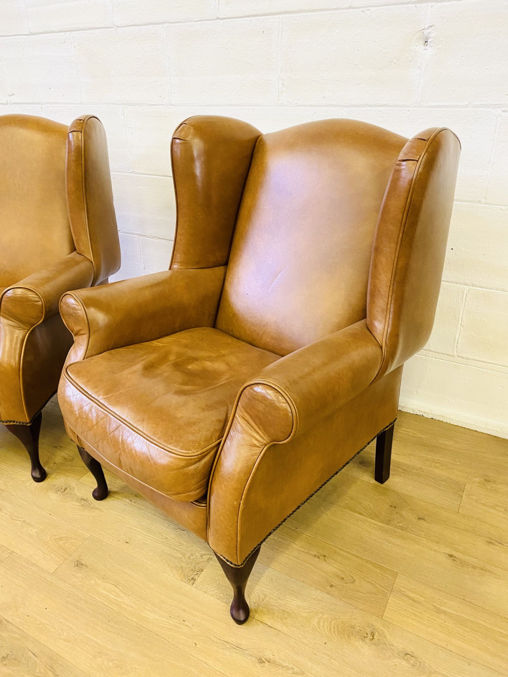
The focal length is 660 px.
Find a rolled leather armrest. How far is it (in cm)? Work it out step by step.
Position in the image: (287, 426)
Opposite edges: (214, 550), (362, 320)
Size in pixels = √((362 - 214)² + (550 - 320)²) = 274 px
Real size ≈ 58.6 cm
Depth = focal length · real size / size in pixels = 660 · 58.6 / 274 = 141.2 cm
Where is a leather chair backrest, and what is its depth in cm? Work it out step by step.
Position in the image: (305, 233)
Opposite edges: (262, 347), (348, 121)
Size in pixels = √((348 - 262)² + (347 - 121)²) = 242 px
Real size ≈ 67.5 cm
Depth = focal length · real size / size in pixels = 660 · 67.5 / 242 = 184.1 cm
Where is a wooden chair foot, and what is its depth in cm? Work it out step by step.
Position in the image: (239, 586)
Opposite edges: (238, 624), (259, 546)
Size in pixels = √((259 - 238)² + (624 - 546)²) = 81 px
Real size ≈ 19.0 cm
Depth = focal length · real size / size in pixels = 660 · 19.0 / 81 = 154.8 cm
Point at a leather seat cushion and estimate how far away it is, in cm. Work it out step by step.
Position in the image: (162, 405)
Opposite edges: (78, 435), (278, 358)
Size in pixels = √((278 - 78)² + (435 - 358)²) = 214 px
Real size ≈ 51.3 cm
Depth = focal length · real size / size in pixels = 660 · 51.3 / 214 = 158.2 cm
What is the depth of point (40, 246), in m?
2.237
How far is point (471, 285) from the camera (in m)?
2.089
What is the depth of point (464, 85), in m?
1.885
